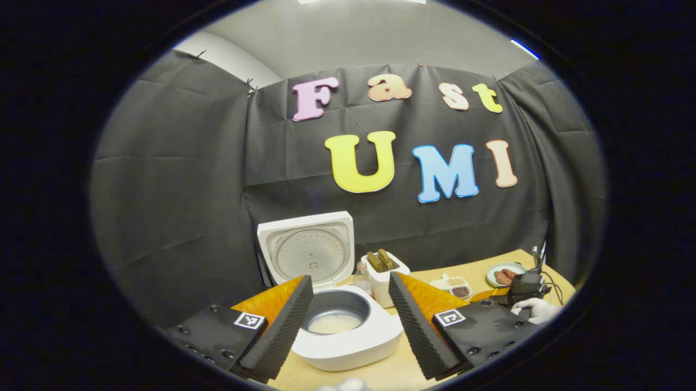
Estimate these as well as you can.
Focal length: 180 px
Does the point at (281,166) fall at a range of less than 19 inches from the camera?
no
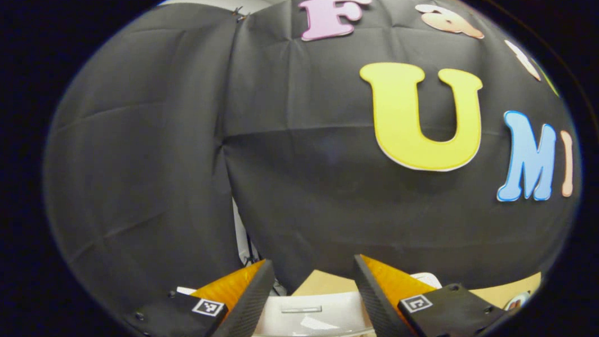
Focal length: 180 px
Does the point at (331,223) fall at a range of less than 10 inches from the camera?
no
